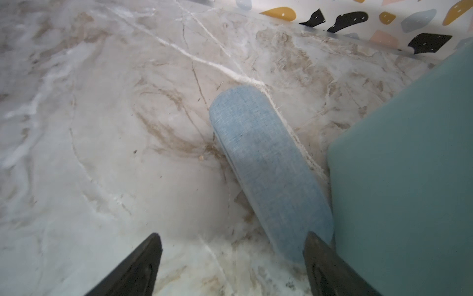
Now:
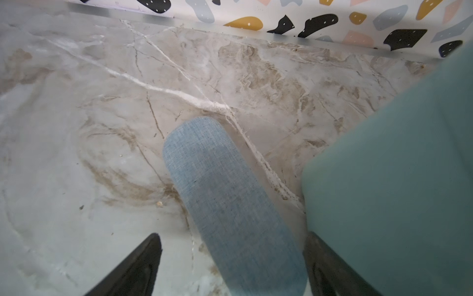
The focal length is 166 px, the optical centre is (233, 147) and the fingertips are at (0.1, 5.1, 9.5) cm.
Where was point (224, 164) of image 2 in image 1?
[267, 124]
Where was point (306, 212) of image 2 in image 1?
[330, 181]
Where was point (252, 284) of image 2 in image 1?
[289, 223]
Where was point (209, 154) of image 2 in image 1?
[254, 115]
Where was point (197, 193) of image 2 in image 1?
[243, 145]
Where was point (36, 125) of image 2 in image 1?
[97, 79]
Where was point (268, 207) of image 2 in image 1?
[303, 165]
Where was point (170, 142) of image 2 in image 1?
[219, 102]
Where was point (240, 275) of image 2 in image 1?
[278, 215]
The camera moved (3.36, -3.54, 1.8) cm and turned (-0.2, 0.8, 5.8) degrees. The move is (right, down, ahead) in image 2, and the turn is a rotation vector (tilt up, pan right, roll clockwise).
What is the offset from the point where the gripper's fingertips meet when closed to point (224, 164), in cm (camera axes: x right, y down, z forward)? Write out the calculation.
In image 1: (267, 124)
Lens distortion: small, but non-square pixels can throw off triangulation
Estimated depth ≈ 13.3 cm
Right of the camera = (x - centre x) × depth / focal length = (224 - 233) × 13.3 / 166 = -0.7 cm
Down from the camera = (y - centre y) × depth / focal length = (164 - 147) × 13.3 / 166 = 1.4 cm
Offset = (right, down, depth) - fingertips = (-0.7, 1.4, 13.3) - (0.1, 5.1, 9.5) = (-0.8, -3.7, 3.8) cm
Is that point where the fingertips would close? no
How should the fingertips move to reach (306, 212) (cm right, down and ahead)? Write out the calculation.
In image 1: (330, 181)
Lens distortion: small
Without the rotation = (330, 181) rotated by (0.2, -0.8, -5.8) degrees = (330, 170)
Parallax in y = 170 - 212 = -42 px
Pixels from centre = 170 - 147 = 23 px
Depth = (focal length × move down - pixels from centre × move ahead) / parallax = (166 × (-3.54) - 23 × 1.8) / (-42) = (-587.64 - 41.4) / (-42) = -629.04 / (-42) = 15.0 cm
Right of the camera ≈ 6.7 cm
Down from the camera ≈ 5.5 cm
Offset = (right, down, depth) - fingertips = (6.7, 5.5, 15.0) - (0.1, 5.1, 9.5) = (6.6, 0.4, 5.5) cm
Is that point where the fingertips would close? no
